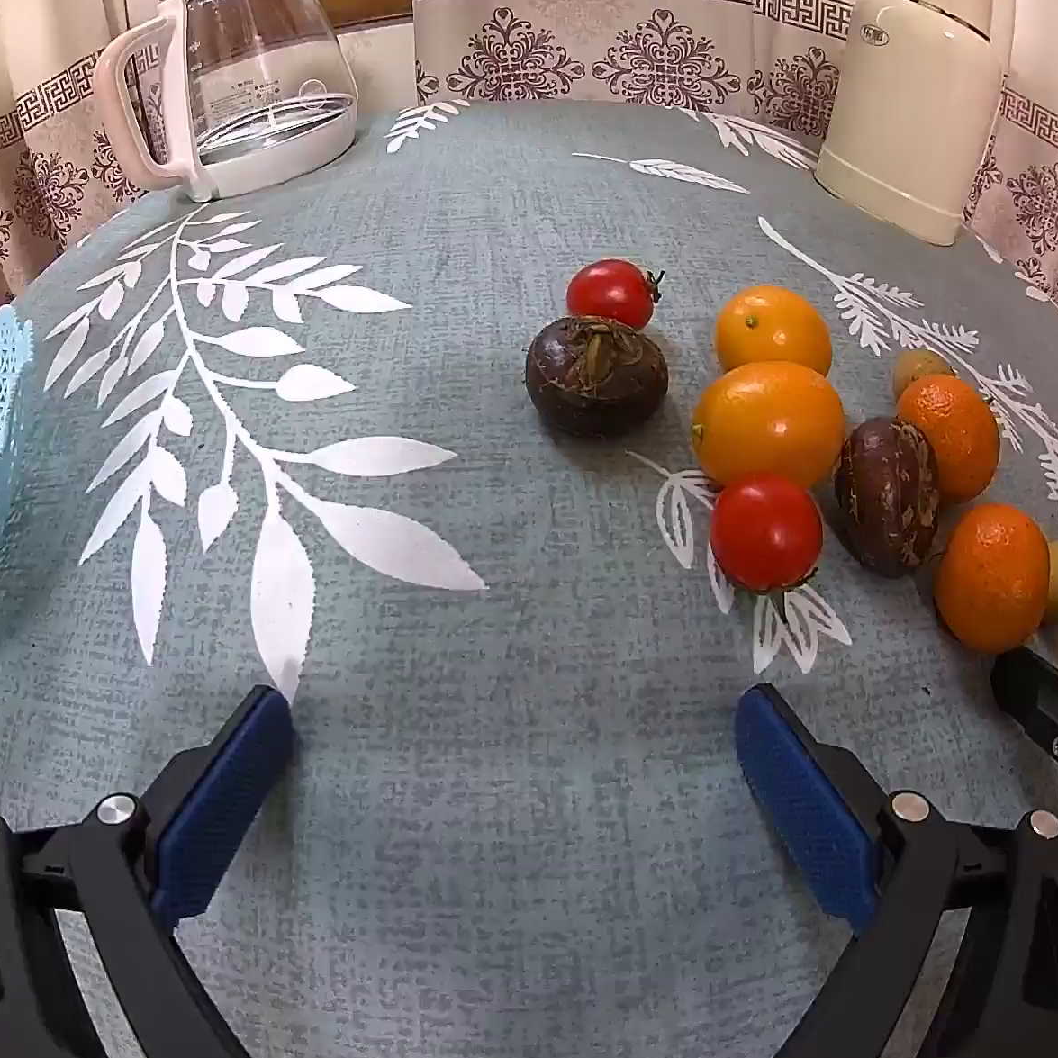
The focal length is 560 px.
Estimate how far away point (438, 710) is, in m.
0.11
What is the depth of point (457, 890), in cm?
8.9
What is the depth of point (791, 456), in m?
0.12
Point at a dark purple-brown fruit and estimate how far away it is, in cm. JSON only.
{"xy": [596, 376], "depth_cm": 14.1}
